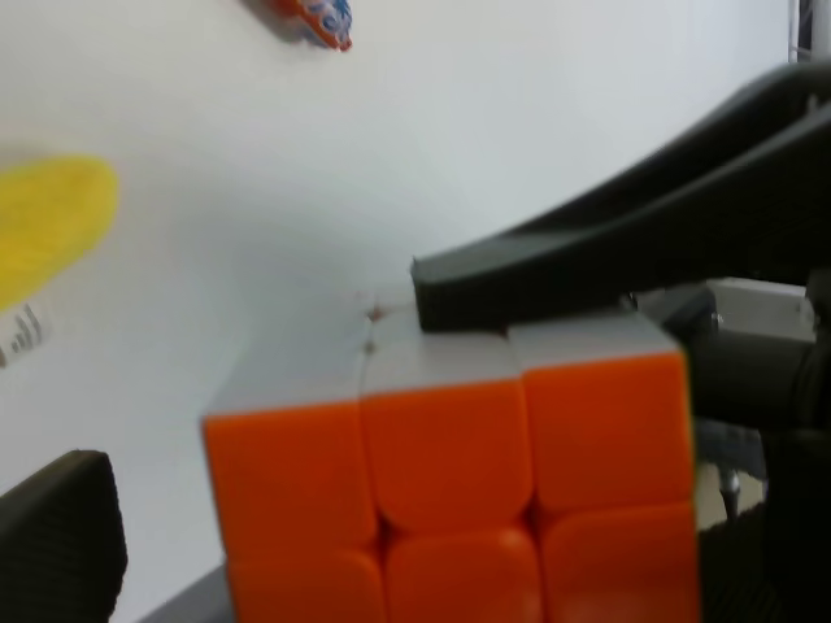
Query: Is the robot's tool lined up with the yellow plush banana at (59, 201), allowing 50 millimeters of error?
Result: No
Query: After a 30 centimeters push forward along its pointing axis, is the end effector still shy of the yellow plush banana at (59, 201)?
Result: No
